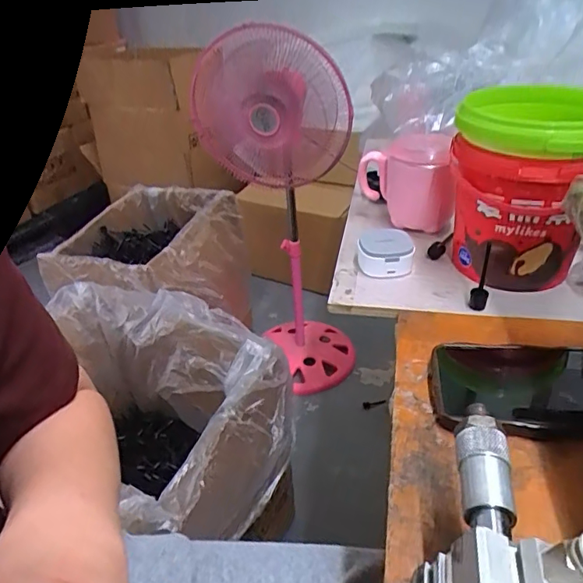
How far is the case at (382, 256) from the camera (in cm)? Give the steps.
Edge pixels: (357, 252), (415, 252)
Physical span ~ 5.9 cm
Span in pixels = 415 - 357 = 58 px
Focal length ~ 500 px
Distance = focal length * physical span / span in pixels = 500 * 5.9 / 58 = 50.9 cm
